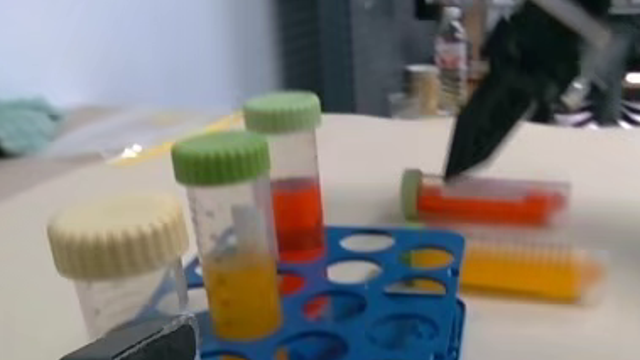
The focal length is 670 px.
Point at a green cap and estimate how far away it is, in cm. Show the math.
Position in the image: (227, 158)
Edges: (173, 165), (268, 151)
Apparent span = √((268 − 173)² + (165 − 151)²) = 96 px
Actual span ≈ 3.2 cm
Depth = focal length × actual span / apparent span = 670 × 3.2 / 96 = 22.3 cm
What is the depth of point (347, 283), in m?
0.305
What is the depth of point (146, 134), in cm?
73.2
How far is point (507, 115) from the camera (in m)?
0.397
